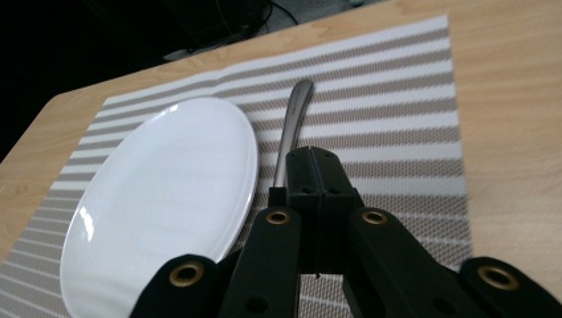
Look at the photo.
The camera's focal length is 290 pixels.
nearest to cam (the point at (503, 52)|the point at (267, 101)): The point at (503, 52).
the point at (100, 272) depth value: 9.2 in.
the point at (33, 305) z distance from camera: 10.2 in.
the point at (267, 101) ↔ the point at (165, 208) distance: 5.0 in.
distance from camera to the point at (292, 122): 9.0 in.
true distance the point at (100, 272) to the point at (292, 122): 7.8 in.
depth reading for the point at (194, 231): 8.4 in.
